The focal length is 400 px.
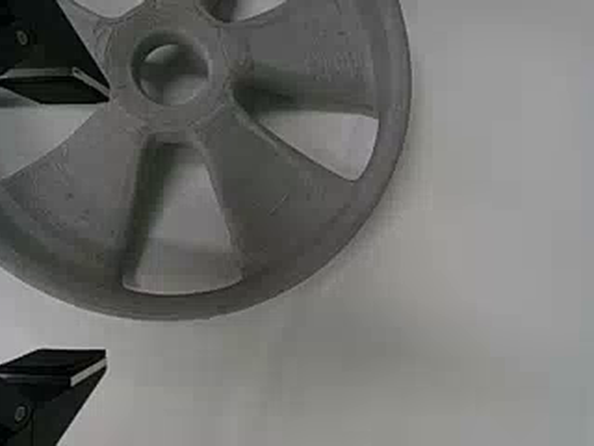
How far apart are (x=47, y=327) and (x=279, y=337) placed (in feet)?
0.517

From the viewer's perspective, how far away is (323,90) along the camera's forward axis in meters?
0.266

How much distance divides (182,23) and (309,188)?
0.404ft

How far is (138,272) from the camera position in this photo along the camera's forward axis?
0.270 meters

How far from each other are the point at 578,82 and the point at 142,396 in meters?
0.407

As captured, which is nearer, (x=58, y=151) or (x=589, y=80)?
(x=58, y=151)

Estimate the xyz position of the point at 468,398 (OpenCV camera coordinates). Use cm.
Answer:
(13.2, 13.5, 30.7)

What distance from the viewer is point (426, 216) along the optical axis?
303mm

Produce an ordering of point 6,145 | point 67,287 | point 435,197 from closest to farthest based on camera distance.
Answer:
point 67,287 → point 6,145 → point 435,197

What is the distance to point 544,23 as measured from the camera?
1.038 ft

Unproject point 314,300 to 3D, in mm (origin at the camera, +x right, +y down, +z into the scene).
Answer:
(13, 56, 291)

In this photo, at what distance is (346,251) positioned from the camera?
295 mm

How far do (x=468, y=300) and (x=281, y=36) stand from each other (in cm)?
23.2

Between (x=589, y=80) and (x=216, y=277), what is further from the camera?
(x=589, y=80)

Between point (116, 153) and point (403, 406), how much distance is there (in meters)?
0.267

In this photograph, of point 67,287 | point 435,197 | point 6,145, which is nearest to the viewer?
point 67,287

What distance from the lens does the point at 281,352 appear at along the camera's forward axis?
0.944ft

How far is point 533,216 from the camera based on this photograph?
313 millimetres

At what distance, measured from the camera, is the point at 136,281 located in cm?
27.0

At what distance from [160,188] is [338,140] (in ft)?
0.421

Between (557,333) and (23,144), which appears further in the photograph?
(557,333)

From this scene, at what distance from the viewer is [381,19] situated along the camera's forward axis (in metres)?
0.254

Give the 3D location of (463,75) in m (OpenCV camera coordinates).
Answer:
(0.127, -0.113, 0.307)
